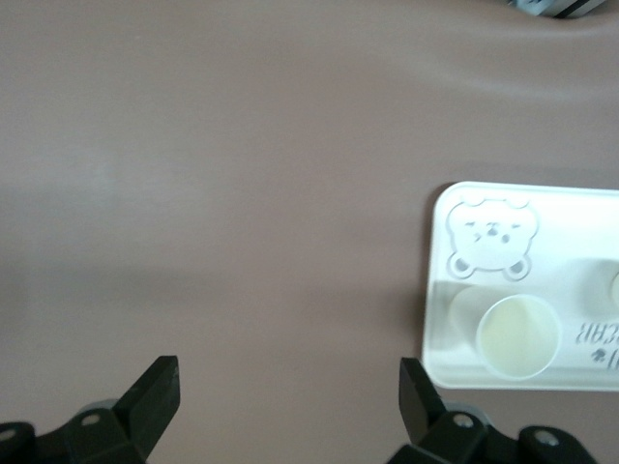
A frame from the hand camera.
[request] I'd like the distance from the camera to the tray at [455, 309]. I need it in centimetres. No need to be exact. Answer in a sentence.
[reply] The z-distance from the camera to the tray at [455, 309] is 39 cm.
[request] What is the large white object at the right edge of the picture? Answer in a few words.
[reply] A white tray
[request] The spot at [385, 212] to the tray at [455, 309], how far? I need it in centimetres. No need to be exact. Answer in a sentence.
[reply] Going straight from the spot at [385, 212] to the tray at [455, 309] covers 12 cm.
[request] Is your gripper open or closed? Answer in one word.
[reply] Open
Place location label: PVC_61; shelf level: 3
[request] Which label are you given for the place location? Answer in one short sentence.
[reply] The place location label is PVC_61.
[request] the spot at [441, 166] vs the spot at [22, 438], which is further away
Answer in a sentence.
[reply] Looking at the spot at [441, 166] and the spot at [22, 438], the one further back is the spot at [441, 166].
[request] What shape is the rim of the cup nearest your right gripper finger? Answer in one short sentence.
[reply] The rim of the cup is round.
